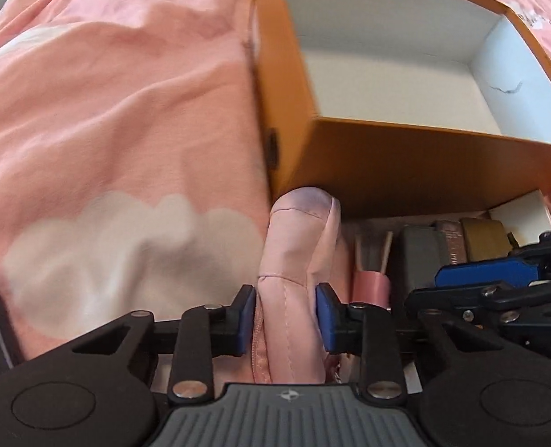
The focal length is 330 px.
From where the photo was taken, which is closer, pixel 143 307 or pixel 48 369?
pixel 48 369

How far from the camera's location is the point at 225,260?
0.159 meters

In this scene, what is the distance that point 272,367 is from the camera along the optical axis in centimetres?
12.9

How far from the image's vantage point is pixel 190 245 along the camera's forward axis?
14.9cm

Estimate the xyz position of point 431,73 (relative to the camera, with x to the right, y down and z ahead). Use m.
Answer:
(0.181, -0.175, 0.329)

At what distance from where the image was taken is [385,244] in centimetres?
20.1

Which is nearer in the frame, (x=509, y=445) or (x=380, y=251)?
(x=509, y=445)

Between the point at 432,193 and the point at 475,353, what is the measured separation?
0.556 feet

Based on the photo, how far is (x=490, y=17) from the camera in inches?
10.85

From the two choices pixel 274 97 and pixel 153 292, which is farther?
pixel 274 97

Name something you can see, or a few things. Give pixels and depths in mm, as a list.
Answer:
- empty orange box (382,178): 185 mm
- pink pouch (295,254): 154 mm
- bedspread (108,117): 152 mm

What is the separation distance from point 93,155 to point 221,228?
74 mm

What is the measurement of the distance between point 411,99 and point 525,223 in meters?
0.171

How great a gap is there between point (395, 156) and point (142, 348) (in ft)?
0.475

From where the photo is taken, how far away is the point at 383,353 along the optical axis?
75mm

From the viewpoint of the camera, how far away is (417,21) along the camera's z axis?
29.4 centimetres

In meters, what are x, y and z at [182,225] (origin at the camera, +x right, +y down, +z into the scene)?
(-0.043, 0.001, 0.151)

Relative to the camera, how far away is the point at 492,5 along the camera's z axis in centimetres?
25.8
